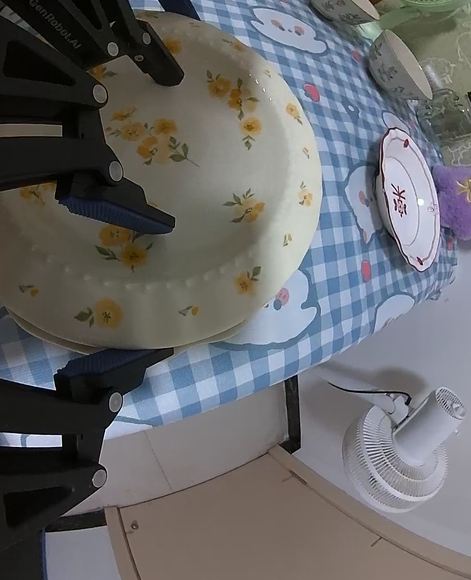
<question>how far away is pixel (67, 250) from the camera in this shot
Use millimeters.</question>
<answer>88</answer>
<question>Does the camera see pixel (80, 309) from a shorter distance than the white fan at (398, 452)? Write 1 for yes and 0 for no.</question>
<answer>1</answer>
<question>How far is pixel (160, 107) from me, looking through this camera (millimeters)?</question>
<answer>123</answer>
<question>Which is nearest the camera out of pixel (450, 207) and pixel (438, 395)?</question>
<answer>pixel (450, 207)</answer>
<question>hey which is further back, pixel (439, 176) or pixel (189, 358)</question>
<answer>pixel (439, 176)</answer>
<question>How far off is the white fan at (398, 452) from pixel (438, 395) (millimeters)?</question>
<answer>139</answer>
